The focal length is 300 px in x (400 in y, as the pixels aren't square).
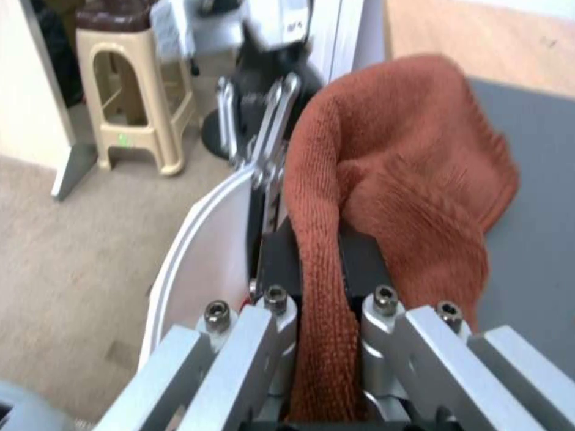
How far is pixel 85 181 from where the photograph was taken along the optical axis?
1.21 meters

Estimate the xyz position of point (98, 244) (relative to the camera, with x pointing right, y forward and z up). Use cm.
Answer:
(-64.9, 102.0, -7.6)

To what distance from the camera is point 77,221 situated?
3.543 ft

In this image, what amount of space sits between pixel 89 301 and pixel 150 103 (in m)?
0.55

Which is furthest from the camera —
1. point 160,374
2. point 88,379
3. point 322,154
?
point 88,379

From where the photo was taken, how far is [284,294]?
0.297 ft

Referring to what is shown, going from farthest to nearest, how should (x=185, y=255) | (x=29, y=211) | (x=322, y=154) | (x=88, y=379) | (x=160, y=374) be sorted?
(x=29, y=211) > (x=88, y=379) > (x=185, y=255) > (x=322, y=154) > (x=160, y=374)

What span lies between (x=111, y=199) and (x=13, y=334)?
44.9 cm

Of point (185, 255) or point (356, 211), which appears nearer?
point (356, 211)

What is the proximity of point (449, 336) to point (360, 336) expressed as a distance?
27mm

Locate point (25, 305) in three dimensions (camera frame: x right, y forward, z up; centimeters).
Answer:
(-77.6, 87.8, -20.0)

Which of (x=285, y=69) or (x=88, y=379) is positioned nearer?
(x=285, y=69)

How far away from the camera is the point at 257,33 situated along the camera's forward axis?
19.4 centimetres

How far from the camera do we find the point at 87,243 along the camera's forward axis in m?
1.02

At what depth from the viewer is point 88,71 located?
1104 millimetres

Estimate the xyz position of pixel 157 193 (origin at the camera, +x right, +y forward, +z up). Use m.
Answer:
(-0.516, 1.183, 0.066)

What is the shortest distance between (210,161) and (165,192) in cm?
22.8

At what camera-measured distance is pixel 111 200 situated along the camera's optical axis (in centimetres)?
115.0

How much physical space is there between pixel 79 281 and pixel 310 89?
1011 millimetres

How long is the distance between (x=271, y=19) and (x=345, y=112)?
8.5cm

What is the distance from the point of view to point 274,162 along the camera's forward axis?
223 mm

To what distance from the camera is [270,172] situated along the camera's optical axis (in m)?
0.22

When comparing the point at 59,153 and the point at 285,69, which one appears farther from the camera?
the point at 59,153
